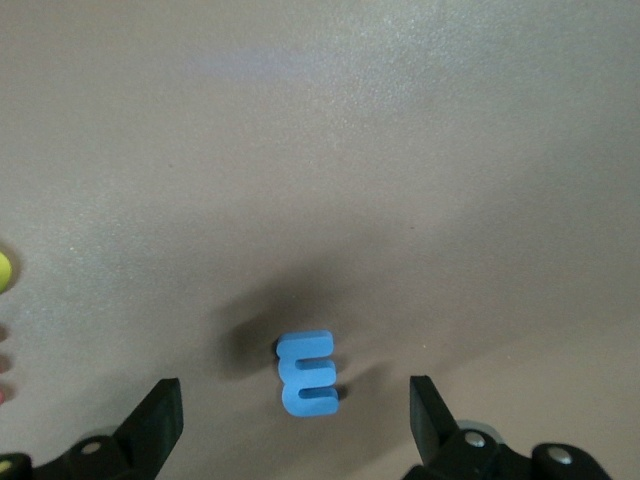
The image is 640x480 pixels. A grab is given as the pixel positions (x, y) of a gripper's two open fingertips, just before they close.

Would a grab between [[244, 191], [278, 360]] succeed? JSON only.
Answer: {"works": false, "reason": "finger_hits_object"}

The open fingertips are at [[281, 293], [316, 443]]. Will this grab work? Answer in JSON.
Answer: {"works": true}

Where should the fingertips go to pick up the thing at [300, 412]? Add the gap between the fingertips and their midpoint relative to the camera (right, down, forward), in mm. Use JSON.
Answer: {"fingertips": [[254, 374], [359, 366]], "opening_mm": 46, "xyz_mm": [-7, 56, 169]}

